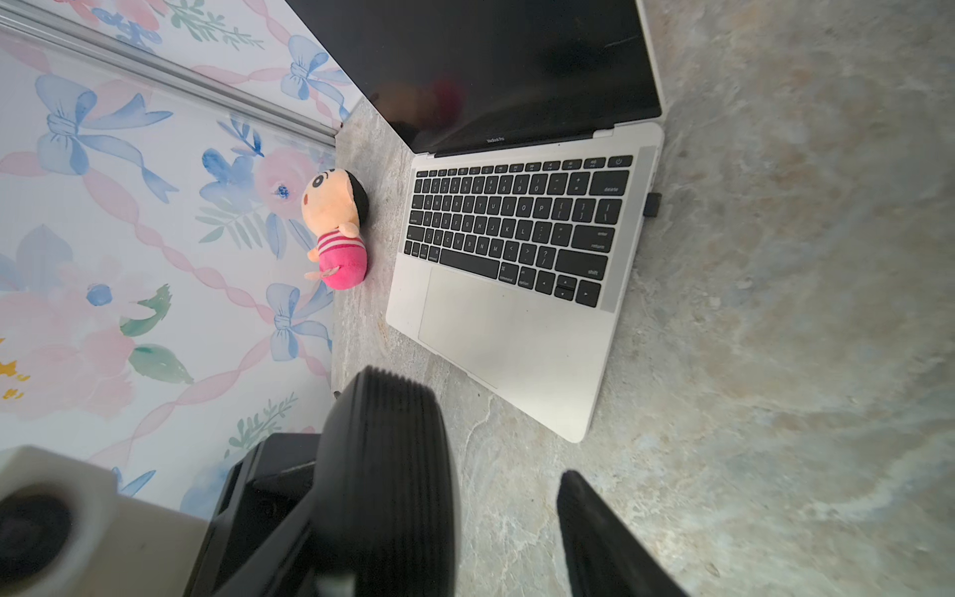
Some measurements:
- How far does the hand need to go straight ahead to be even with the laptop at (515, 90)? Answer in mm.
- Counting only the direction the gripper points, the laptop at (515, 90) is ahead of the jaw tips by 233 millimeters.
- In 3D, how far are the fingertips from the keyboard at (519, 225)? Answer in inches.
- From the fingertips, the distance to the keyboard at (519, 225) comes to 9.6 inches.
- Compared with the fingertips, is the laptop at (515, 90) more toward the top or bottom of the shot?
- The laptop at (515, 90) is nearer the top of the shot than the fingertips.
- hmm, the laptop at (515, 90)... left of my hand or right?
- Compared with the jaws, the laptop at (515, 90) is off to the right.
